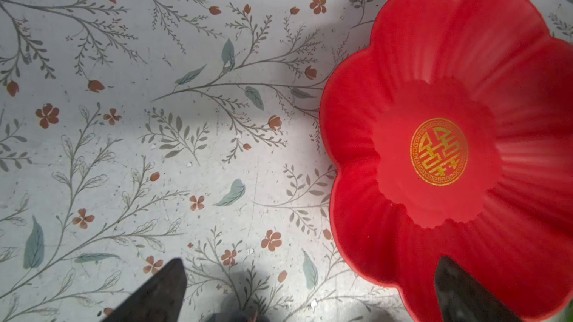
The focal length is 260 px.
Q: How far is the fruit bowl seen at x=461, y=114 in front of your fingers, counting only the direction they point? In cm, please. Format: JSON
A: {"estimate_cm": 16.3}
